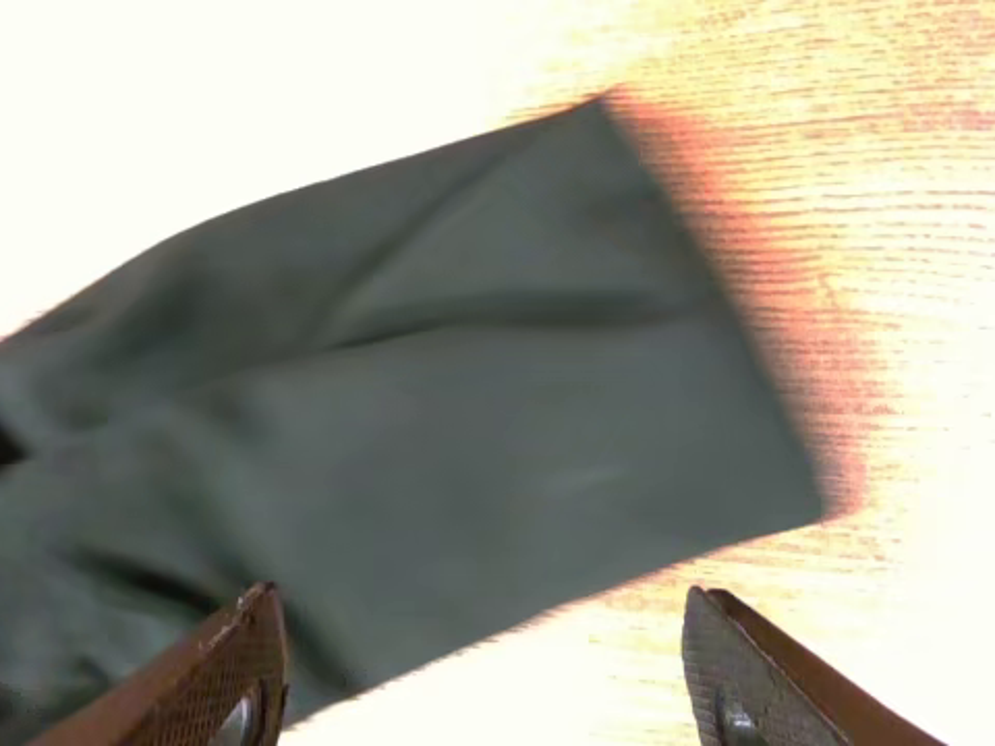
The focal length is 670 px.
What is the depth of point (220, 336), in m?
0.228
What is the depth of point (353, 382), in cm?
21.6
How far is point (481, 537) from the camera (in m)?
0.213
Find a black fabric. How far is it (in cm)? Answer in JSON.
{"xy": [403, 400], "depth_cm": 21.3}
